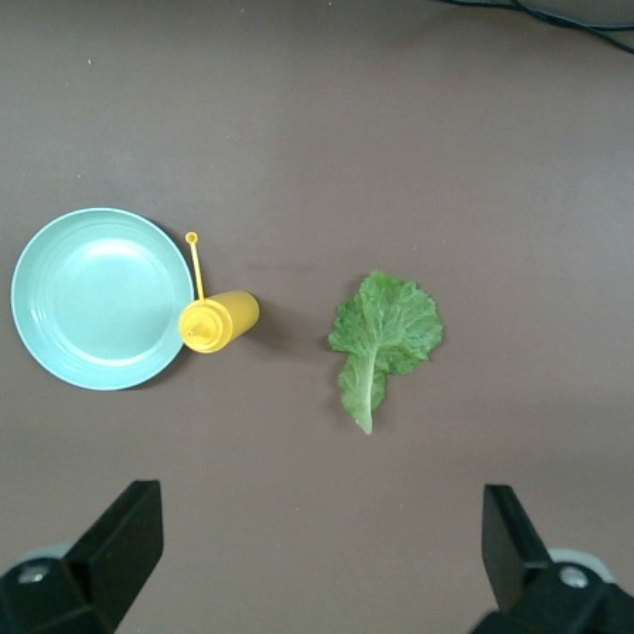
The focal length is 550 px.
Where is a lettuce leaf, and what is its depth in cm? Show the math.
Position in the image: (387, 329)
Endpoints: (341, 388), (418, 287)
Size in the image = √((418 - 341)² + (388 - 287)²) = 127 px
True size ≈ 14.1 cm
Depth = focal length × true size / size in the image = 550 × 14.1 / 127 = 61.1 cm
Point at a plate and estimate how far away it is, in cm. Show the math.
Position in the image: (101, 280)
Endpoints: (80, 385), (121, 210)
Size in the image = √((121 - 80)² + (385 - 210)²) = 180 px
True size ≈ 19.7 cm
Depth = focal length × true size / size in the image = 550 × 19.7 / 180 = 60.2 cm
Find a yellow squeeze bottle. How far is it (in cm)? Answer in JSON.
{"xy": [211, 321], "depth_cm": 46.5}
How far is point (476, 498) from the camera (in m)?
0.630
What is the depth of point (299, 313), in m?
0.615
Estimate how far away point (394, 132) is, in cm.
60.3
